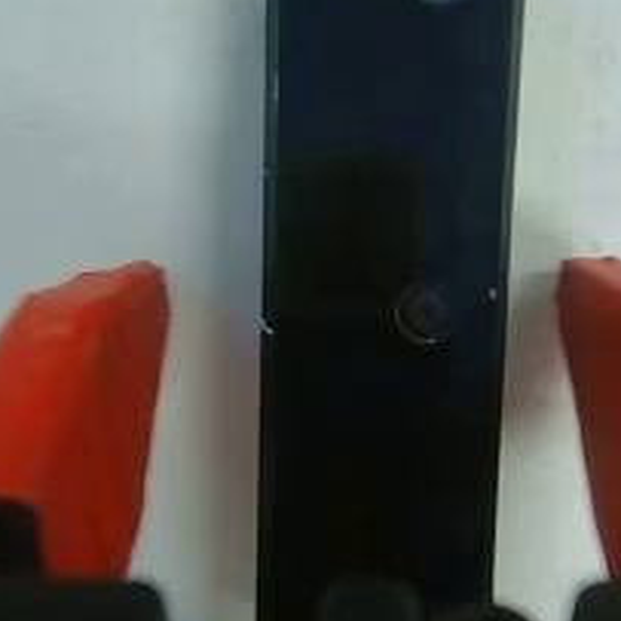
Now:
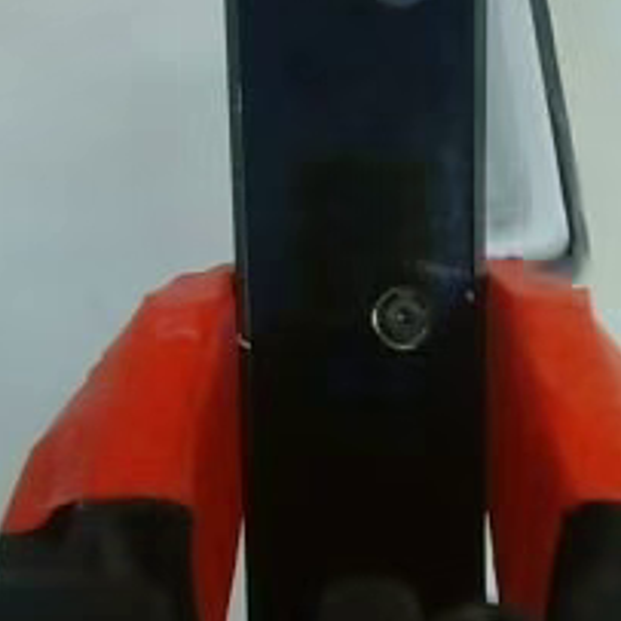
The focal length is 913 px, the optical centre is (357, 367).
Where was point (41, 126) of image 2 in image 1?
out of view
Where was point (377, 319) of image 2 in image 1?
moved
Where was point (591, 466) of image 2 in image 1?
on the gripper
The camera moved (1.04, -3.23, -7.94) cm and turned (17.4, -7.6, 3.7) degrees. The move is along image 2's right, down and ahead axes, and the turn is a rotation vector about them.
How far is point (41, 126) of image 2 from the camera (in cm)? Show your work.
In image 1: out of view, so can't triangulate
Depth ≈ 21.7 cm
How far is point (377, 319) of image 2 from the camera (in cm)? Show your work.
In image 1: it moved, so can't triangulate
Depth ≈ 10.6 cm
